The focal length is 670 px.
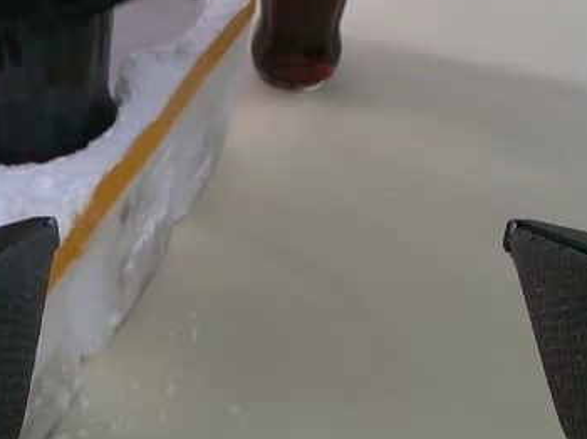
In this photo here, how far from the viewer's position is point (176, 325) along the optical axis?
0.285 metres

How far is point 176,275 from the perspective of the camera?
303 mm

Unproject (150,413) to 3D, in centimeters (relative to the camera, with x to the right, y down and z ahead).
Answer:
(-5.6, 7.6, 25.8)

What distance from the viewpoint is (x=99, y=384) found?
26.3cm

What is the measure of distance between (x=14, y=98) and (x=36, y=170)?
0.95 inches

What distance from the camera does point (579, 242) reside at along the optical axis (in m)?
0.090

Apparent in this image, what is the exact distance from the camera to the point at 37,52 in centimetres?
18.7

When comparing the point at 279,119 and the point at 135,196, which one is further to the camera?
the point at 279,119

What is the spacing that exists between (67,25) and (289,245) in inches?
6.57

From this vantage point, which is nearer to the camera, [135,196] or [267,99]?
[135,196]

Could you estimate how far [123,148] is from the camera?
0.219 metres

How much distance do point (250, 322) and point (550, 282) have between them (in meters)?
0.206

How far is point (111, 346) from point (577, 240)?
0.222 m

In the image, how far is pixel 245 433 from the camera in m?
0.258

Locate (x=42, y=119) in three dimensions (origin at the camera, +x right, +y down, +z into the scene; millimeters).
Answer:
(-80, -32, 205)

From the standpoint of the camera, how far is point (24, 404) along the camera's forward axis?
3.33 inches

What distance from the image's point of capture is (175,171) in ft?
0.909

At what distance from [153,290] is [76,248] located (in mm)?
98

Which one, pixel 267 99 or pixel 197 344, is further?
pixel 267 99

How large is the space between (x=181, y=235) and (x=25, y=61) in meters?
0.143

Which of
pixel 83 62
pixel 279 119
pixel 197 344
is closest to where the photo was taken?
pixel 83 62

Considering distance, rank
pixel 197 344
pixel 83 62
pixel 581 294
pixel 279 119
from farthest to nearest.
pixel 279 119
pixel 197 344
pixel 83 62
pixel 581 294

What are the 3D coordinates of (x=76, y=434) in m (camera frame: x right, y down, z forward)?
(-0.083, 0.082, 0.248)
